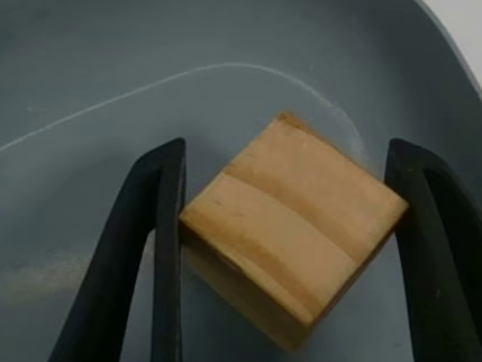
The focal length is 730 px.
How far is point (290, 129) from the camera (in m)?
0.11
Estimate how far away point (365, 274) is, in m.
0.14
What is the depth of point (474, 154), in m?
0.14
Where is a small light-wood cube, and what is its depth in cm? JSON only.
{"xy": [292, 218], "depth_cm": 10.7}
